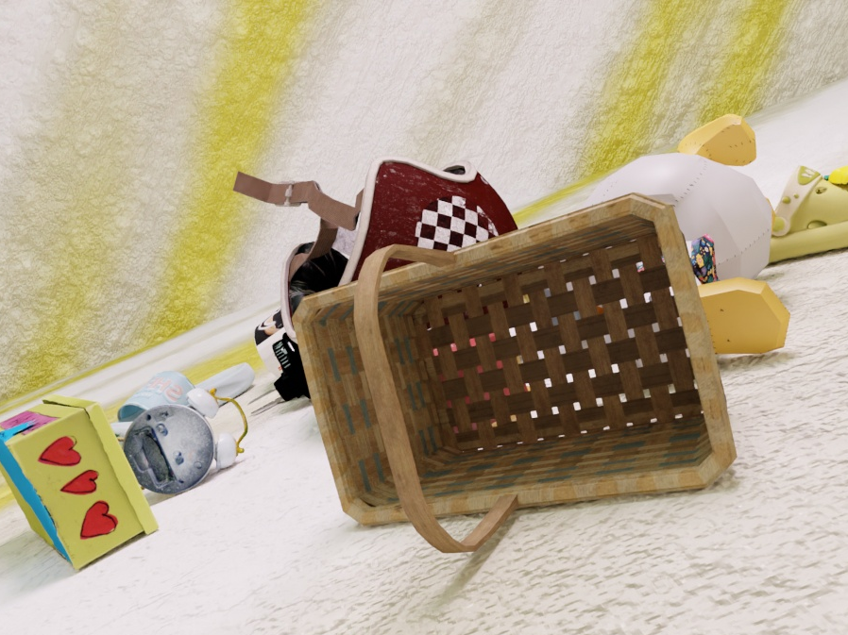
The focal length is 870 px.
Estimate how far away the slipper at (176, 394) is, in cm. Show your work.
Edge pixels: (112, 426), (254, 373)
Physical size across the view ≈ 20.5 cm
Size in the image = √((254 − 112)² + (426 − 373)²) = 152 px
Distance = focal length × physical size / size in the image = 870 × 20.5 / 152 = 117.3 cm
